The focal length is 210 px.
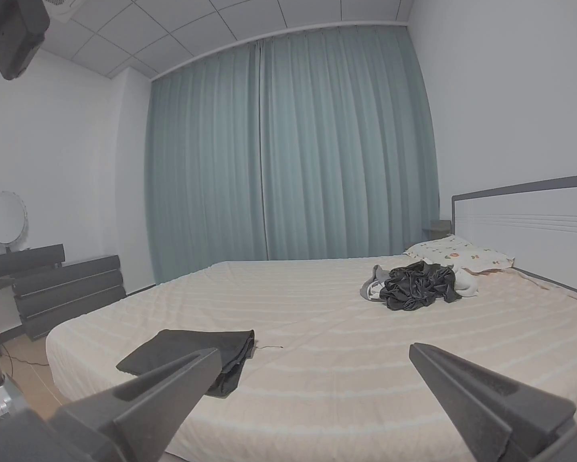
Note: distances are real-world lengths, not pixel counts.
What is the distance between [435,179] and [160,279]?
3.363 m

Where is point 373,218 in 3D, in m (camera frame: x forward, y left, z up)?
(1.817, -0.784, 0.118)

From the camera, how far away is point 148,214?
244.4 cm

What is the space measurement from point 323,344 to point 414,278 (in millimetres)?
433

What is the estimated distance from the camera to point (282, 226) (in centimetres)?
203.3

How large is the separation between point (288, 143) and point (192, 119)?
4.132 feet

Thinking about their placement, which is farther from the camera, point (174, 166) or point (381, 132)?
point (174, 166)

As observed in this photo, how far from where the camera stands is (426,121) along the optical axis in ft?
5.300

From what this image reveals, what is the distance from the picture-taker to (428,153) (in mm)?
1645

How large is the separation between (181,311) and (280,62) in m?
2.470

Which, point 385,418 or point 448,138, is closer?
point 385,418

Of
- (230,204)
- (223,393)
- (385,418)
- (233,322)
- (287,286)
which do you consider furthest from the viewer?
(230,204)

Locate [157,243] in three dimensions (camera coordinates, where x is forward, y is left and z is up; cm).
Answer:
(244.0, 167.4, -13.0)

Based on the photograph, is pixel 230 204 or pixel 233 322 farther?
pixel 230 204

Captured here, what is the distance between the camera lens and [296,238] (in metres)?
2.006

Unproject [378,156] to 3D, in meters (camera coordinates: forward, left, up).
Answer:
(1.762, -0.818, 0.696)

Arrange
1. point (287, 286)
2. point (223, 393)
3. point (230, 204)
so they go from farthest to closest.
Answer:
point (230, 204) > point (287, 286) > point (223, 393)

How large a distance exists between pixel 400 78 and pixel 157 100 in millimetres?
2973

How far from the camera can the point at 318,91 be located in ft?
6.086

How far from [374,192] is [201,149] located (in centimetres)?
189.8

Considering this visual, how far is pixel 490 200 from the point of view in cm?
89.4

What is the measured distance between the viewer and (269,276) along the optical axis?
1264mm

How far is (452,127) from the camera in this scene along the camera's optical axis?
1272 mm
